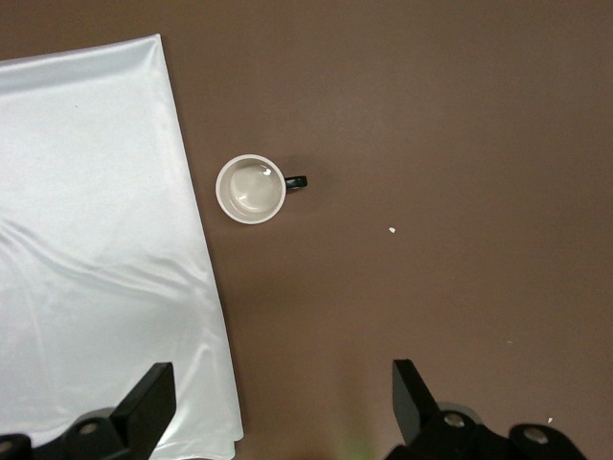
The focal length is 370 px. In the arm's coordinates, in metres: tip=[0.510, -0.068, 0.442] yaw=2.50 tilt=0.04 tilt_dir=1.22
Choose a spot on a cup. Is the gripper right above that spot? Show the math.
Cup: at (252, 187)
Where the gripper would land: (296, 227)
Error right in the picture ≈ -0.068 m
Error up in the picture ≈ 0.065 m
Picture right, in the arm's axes = (cos(yaw), sin(yaw)) = (cos(2.50), sin(2.50)) = (-0.801, 0.598)
Picture up, in the arm's axes = (-sin(yaw), cos(yaw)) = (-0.598, -0.801)
Move = error right × picture right + error up × picture up = -0.068 × (-0.801, 0.598) + 0.065 × (-0.598, -0.801) = (0.016, -0.093) m
New position = tip + move = (0.510, -0.068) + (0.016, -0.093) = (0.526, -0.161) m
Length of the move = √(0.016² + (-0.093)²) = 0.094 m
Lined up (within 0.02 m)? 0.094 ≥ 0.02, so no
